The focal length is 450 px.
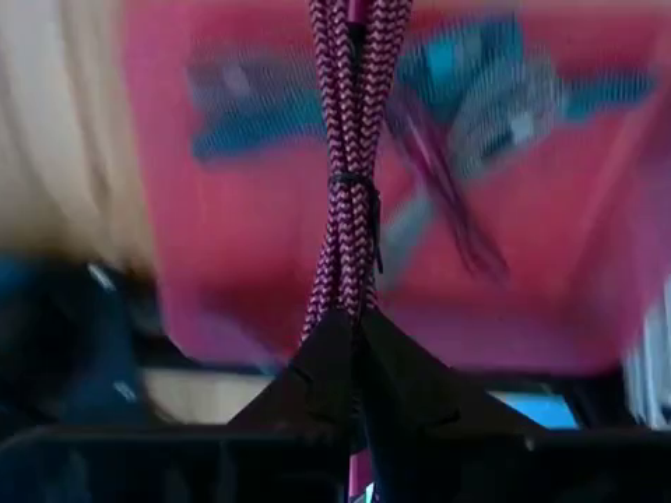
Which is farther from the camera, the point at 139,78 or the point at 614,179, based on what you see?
the point at 614,179

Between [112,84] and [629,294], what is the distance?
1.010ft

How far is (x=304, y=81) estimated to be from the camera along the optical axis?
0.239 metres

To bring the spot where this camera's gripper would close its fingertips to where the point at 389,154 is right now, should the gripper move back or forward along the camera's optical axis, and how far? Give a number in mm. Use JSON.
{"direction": "forward", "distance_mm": 151}

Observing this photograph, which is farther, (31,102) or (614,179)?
(614,179)

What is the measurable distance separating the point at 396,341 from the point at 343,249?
1.21 inches

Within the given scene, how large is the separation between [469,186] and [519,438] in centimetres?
25.3

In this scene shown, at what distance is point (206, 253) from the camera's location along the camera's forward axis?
289mm

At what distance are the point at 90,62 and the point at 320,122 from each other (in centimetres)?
12.5

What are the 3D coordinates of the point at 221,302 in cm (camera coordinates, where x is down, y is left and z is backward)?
(3.2, 7.2, -28.3)

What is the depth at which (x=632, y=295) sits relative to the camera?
26.2cm

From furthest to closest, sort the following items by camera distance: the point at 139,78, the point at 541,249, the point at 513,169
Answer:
the point at 541,249
the point at 513,169
the point at 139,78

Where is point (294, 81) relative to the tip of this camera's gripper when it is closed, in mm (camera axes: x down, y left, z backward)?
(-110, 25, -129)

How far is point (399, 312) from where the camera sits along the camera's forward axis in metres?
0.299

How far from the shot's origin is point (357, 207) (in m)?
0.108

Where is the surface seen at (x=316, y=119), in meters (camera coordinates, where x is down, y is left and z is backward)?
(-0.073, 0.011, -0.249)

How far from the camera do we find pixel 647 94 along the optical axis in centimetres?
25.2

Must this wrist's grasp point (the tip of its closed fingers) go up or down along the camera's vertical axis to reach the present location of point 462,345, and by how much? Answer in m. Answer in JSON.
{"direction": "down", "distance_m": 0.038}

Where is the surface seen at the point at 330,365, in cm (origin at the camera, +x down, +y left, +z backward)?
(1.9, 0.1, -7.4)

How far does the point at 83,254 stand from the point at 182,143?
0.110 meters

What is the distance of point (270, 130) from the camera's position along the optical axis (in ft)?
0.827

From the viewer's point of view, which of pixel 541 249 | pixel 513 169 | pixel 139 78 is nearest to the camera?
pixel 139 78

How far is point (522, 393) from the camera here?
295 mm

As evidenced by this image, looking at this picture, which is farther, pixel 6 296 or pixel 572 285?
pixel 572 285

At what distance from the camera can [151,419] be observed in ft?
1.169

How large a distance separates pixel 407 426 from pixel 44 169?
27.8 cm

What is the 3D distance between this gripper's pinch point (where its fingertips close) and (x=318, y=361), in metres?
0.036
